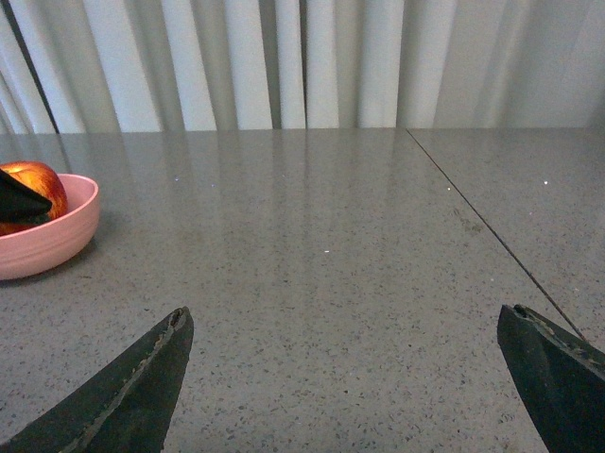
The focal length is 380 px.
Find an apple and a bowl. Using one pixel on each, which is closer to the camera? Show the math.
Apple: pixel (32, 174), depth ≈ 31.2 cm
Bowl: pixel (30, 252), depth ≈ 27.8 cm
Depths: 27.8 < 31.2
Closer: bowl
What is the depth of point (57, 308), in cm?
28.5
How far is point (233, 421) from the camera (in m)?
0.205
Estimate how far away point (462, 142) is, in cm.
62.8
